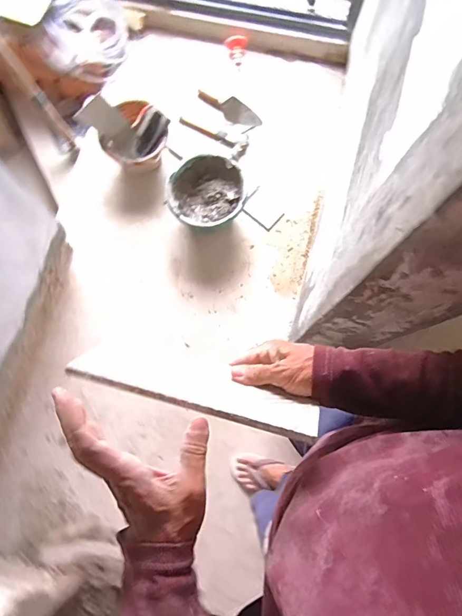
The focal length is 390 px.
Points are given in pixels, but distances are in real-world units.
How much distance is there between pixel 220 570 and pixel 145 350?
0.720m

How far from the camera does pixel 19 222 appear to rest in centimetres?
103.6

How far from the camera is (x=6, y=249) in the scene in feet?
3.343

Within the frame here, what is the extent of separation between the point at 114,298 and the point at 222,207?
49.8 cm

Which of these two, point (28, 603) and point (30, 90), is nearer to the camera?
point (28, 603)

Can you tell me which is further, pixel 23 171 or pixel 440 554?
pixel 23 171

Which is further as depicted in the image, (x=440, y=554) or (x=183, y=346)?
(x=183, y=346)

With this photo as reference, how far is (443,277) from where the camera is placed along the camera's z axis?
0.414 m

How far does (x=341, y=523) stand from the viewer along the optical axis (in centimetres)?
28.4

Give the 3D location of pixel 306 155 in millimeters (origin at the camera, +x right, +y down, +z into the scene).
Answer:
(277, -559, 1425)

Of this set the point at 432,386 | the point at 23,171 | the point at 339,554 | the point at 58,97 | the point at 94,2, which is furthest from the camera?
the point at 23,171

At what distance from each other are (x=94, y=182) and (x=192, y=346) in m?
0.754

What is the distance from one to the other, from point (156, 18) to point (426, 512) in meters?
1.852

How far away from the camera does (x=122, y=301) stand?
1.385 metres

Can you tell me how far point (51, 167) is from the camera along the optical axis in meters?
1.727

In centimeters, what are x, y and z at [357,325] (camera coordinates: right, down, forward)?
(22.2, 3.0, 68.4)

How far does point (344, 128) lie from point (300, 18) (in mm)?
450

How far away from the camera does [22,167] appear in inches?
75.81

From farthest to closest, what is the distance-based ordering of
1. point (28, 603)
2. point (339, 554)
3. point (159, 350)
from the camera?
1. point (159, 350)
2. point (28, 603)
3. point (339, 554)

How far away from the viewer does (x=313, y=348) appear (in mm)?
410

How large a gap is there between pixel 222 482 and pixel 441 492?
1147mm

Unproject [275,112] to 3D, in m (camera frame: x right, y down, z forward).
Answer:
(0.167, -0.733, 1.462)

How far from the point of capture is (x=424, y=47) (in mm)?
449
